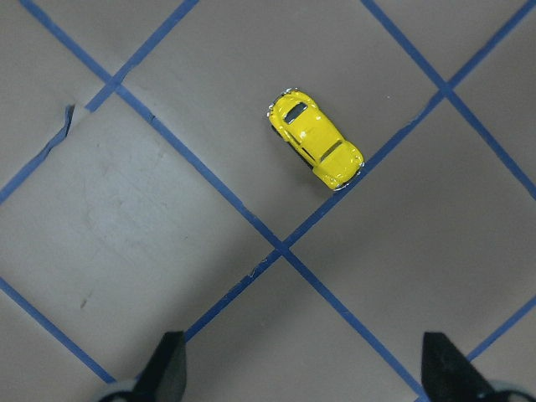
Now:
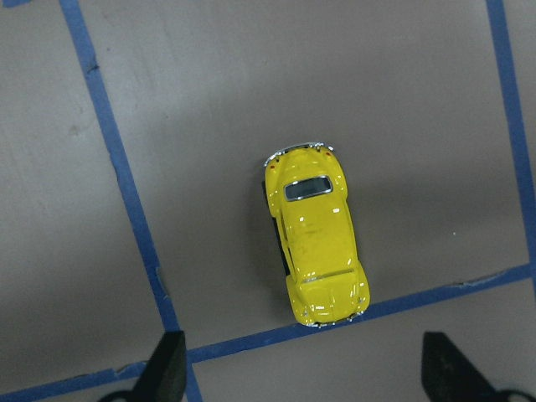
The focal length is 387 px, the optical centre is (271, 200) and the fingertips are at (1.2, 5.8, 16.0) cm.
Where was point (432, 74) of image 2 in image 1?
[329, 20]
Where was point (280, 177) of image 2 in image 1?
[278, 117]
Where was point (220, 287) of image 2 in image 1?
[281, 196]
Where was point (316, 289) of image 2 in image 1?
[330, 162]
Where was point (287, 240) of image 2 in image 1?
[300, 144]
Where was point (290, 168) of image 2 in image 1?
[280, 109]
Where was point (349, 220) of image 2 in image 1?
[326, 118]
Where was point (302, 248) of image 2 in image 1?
[309, 142]
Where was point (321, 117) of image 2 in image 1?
[282, 76]
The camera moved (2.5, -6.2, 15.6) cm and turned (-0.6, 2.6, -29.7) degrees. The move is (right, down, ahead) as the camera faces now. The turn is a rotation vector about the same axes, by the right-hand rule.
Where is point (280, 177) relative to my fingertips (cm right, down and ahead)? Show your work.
Match in image 1: (278, 117)
Lens distortion: small
With the camera's turn undone = (278, 117) rotated by (0.6, -2.6, 29.7) degrees = (302, 123)
Shift in y = 123 - 177 = -54 px
Pixels from centre = 123 - 200 = -77 px
Depth = (focal length * move down - pixels from centre * move ahead) / shift = (387 * (-6.2) - (-77) * 15.6) / (-54) = (-2399.4 - (-1201.2)) / (-54) = -1198.2 / (-54) = 22.2 cm
Right of the camera = (x - centre x) * depth / focal length = (280 - 271) * 22.2 / 387 = 0.5 cm
Down from the camera = (y - centre y) * depth / focal length = (177 - 200) * 22.2 / 387 = -1.3 cm
From the fingertips = (right, down, depth) - fingertips = (0.5, -1.3, 22.2) - (1.2, 5.8, 16.0) = (-0.7, -7.1, 6.2) cm
Would the fingertips close on that exact spot? no
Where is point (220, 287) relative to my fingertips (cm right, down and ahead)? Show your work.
Match in image 1: (281, 196)
Lens distortion: small
With the camera's turn undone = (281, 196) rotated by (0.6, -2.6, 29.7) degrees = (266, 193)
Shift in y = 193 - 287 = -94 px
Pixels from centre = 193 - 200 = -7 px
Depth = (focal length * move down - pixels from centre * move ahead) / shift = (387 * (-6.2) - (-7) * 15.6) / (-94) = (-2399.4 - (-109.2)) / (-94) = -2290.2 / (-94) = 24.4 cm
Right of the camera = (x - centre x) * depth / focal length = (220 - 271) * 24.4 / 387 = -3.2 cm
Down from the camera = (y - centre y) * depth / focal length = (287 - 200) * 24.4 / 387 = 5.5 cm
From the fingertips = (right, down, depth) - fingertips = (-3.2, 5.5, 24.4) - (1.2, 5.8, 16.0) = (-4.4, -0.3, 8.4) cm
Would the fingertips close on that exact spot? no
